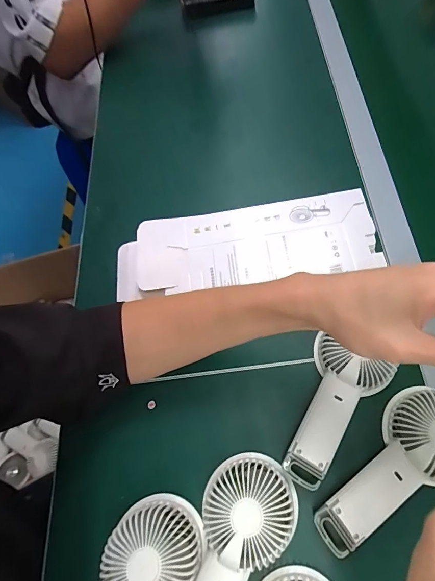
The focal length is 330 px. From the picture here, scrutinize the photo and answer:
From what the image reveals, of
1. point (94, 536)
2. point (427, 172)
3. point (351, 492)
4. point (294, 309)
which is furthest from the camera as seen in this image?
point (427, 172)

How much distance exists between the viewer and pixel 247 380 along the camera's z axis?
0.385 metres

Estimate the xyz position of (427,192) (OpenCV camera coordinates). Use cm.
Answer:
(64.5, -30.0, 93.4)

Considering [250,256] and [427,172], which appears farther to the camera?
[427,172]

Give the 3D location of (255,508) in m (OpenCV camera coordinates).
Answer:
(0.036, 0.189, 0.294)

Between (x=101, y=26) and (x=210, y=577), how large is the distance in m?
0.853

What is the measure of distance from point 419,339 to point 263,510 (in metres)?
0.206

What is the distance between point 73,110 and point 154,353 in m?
0.674

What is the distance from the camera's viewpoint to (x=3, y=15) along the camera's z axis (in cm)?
63.6

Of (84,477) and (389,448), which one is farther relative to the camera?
(84,477)

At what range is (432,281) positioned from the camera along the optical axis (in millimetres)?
182

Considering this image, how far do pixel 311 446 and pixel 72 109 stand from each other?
0.798 meters

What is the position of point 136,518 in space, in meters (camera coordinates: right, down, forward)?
(-0.071, 0.211, 0.329)

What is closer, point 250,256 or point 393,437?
point 393,437

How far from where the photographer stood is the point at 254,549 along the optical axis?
0.289 metres

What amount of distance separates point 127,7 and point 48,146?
3.302 feet

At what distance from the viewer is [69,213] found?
1.465 meters

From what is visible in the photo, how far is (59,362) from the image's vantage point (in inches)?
10.80

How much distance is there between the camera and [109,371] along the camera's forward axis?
0.331 metres

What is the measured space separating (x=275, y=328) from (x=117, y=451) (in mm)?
235

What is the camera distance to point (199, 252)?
0.414 metres

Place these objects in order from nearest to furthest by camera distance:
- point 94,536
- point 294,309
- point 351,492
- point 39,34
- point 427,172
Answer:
point 294,309
point 351,492
point 94,536
point 39,34
point 427,172

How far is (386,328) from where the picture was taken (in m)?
0.198
